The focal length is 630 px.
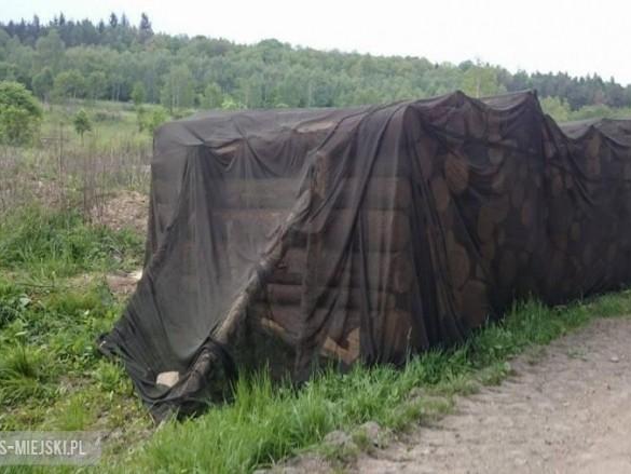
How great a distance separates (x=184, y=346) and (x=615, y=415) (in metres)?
3.37

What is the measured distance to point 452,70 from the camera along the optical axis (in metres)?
56.9

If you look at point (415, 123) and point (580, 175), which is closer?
point (415, 123)

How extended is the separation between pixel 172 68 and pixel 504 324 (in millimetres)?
53149

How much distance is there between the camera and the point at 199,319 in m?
5.46

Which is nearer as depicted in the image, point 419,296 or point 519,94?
point 419,296

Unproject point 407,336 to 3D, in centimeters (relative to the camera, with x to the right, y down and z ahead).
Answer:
(62, 67, 425)

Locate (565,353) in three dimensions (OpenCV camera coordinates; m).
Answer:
(1.92, 0.89, 4.73)

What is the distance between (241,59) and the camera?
61700 mm

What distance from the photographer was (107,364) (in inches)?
238

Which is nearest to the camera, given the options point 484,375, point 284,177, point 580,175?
point 484,375

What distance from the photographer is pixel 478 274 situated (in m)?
5.07

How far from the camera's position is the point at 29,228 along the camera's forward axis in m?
8.99

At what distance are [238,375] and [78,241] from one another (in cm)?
517

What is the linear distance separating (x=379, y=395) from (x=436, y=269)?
4.18 ft

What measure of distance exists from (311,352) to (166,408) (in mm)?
1308

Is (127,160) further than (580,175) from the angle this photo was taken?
Yes

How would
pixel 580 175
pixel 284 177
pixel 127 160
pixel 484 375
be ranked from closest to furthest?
pixel 484 375 → pixel 284 177 → pixel 580 175 → pixel 127 160

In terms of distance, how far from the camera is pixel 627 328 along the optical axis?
214 inches

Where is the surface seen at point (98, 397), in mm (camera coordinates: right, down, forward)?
(-1881, 1398, 5587)

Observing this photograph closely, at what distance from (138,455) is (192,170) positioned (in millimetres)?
3124

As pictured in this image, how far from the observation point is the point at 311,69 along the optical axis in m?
57.1

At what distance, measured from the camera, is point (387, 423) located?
130 inches
